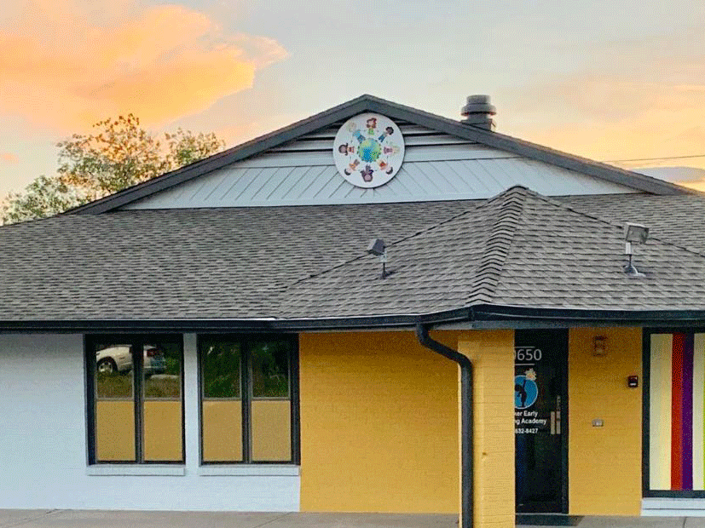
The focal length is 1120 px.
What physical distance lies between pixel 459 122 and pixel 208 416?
20.4 ft

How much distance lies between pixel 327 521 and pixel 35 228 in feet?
26.6

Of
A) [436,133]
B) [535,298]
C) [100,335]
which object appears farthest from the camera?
[436,133]

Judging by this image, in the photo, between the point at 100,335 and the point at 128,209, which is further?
the point at 128,209

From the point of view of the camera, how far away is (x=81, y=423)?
531 inches

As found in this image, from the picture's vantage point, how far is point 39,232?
17468mm

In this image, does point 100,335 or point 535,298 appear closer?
point 535,298

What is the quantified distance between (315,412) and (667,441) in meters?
3.97

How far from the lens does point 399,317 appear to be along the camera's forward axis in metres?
11.1

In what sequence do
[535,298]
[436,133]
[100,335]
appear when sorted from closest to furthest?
[535,298], [100,335], [436,133]

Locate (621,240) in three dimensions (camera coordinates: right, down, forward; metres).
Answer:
(3.01, -0.26, 12.54)

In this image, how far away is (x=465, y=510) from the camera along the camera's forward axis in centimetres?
1075

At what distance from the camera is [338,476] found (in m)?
12.9

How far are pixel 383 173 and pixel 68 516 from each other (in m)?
6.85

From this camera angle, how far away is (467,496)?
10715 mm

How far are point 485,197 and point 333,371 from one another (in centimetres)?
456

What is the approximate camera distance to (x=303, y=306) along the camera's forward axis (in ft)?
41.0

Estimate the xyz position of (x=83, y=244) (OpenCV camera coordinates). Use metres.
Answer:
(-3.87, -0.28, 16.27)

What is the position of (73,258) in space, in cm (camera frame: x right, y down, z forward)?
(-382, -7, 1548)

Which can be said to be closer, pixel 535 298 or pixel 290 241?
pixel 535 298

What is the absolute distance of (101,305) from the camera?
43.6 ft

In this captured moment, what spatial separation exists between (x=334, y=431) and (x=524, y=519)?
240cm

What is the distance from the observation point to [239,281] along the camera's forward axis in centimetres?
1386
